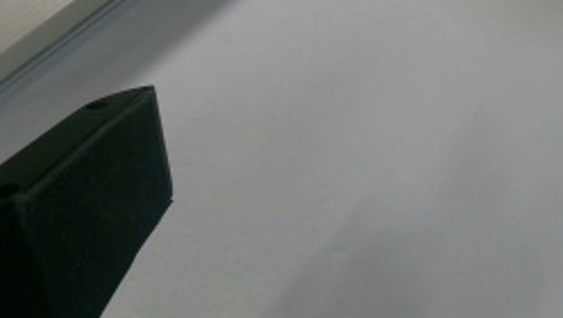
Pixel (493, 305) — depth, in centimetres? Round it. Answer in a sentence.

Measured from the camera, pixel (493, 305) is 13 cm away.

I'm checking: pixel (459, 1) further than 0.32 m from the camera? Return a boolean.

False

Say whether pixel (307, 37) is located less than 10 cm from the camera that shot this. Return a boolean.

False

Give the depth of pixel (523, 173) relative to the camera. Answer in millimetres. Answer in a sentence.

In camera coordinates, pixel (523, 173) has a depth of 147 mm.

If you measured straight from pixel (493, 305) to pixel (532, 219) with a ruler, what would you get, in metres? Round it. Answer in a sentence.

A straight line from pixel (493, 305) to pixel (532, 219) would be 0.03 m long.

